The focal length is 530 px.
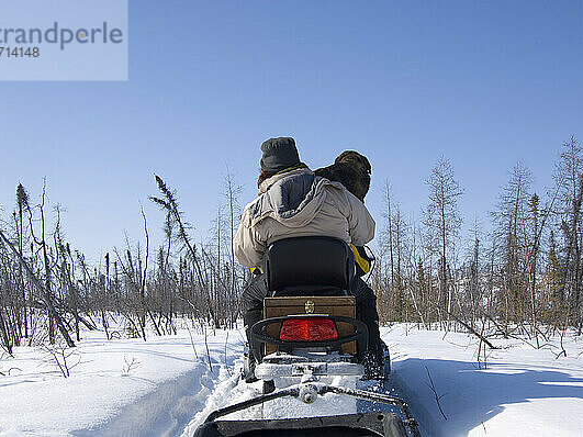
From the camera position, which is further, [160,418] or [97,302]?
[97,302]

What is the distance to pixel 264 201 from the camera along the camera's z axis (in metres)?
3.89

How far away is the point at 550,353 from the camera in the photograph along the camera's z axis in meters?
6.71

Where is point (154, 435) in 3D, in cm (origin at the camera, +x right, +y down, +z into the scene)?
(-104, 164, 399)

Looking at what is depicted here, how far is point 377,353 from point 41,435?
234 cm

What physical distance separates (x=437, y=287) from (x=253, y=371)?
19.2m

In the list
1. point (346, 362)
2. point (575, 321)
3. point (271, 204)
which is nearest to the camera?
point (346, 362)

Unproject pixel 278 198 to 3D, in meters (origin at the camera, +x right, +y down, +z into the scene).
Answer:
(-0.10, -0.15, 3.83)

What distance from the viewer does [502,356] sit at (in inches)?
250

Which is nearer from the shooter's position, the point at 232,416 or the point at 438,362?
the point at 232,416

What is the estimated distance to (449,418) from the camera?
3759mm

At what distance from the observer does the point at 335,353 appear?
343 centimetres

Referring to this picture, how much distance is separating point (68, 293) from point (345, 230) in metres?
13.4

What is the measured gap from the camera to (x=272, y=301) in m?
3.46

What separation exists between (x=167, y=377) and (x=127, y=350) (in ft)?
7.00

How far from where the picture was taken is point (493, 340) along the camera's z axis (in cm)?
850

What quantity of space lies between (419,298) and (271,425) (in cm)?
1807

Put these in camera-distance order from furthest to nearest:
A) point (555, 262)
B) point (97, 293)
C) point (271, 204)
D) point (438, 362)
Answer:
point (97, 293) → point (555, 262) → point (438, 362) → point (271, 204)

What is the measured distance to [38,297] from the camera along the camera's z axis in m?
14.3

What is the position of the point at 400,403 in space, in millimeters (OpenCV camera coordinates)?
(497, 845, 2410)

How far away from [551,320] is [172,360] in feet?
30.9

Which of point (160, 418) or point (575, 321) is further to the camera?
point (575, 321)

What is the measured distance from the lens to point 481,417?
3442 millimetres
